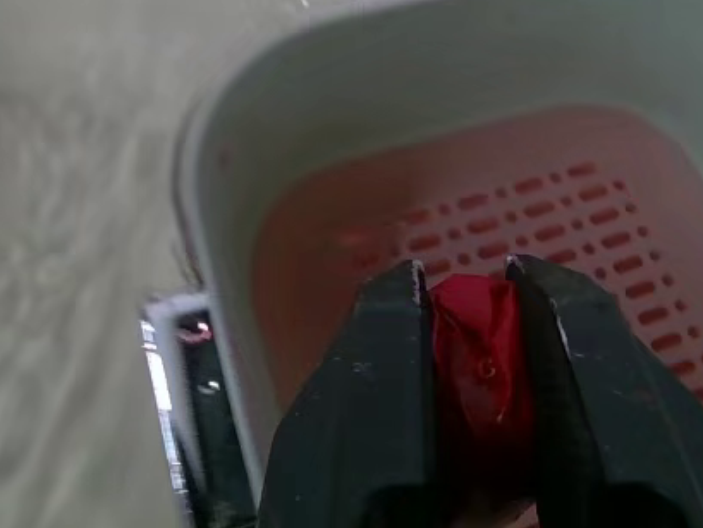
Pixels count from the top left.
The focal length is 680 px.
Input: Hey, which is nearer the camera, the pink colander at x=636, y=260 or the spot at pixel x=203, y=485?
Output: spot at pixel x=203, y=485
Input: Are the camera and the single red cherry at x=478, y=344 more than 35 millimeters apart? Return a boolean.
Output: true
Input: How far does the spot at pixel x=638, y=114 lie from the point of view of this shot? I need it in mm. Leave out the unit.
Output: 179
Input: Not the pixel distance, the real one: how far is the pink colander at x=636, y=260 from the single red cherry at x=478, y=344? I need it in mm. Leave out the unit.
Output: 127
Input: Give an estimate of the distance between the spot at pixel x=109, y=516 and the spot at pixel x=638, y=114. I need it in mm. Leave out the unit.
Output: 175
Input: What's the distance from my viewpoint to the spot at pixel x=109, y=516? I need it in mm. Leave out the unit.
Output: 178
Input: Estimate the distance from the camera to the spot at pixel x=69, y=69. I need it in mm. Leave out the unit.
Output: 218
Input: what is distance between the spot at pixel x=337, y=258 and the spot at pixel x=203, y=485
I need it in mm. Leave out the unit.
Output: 86
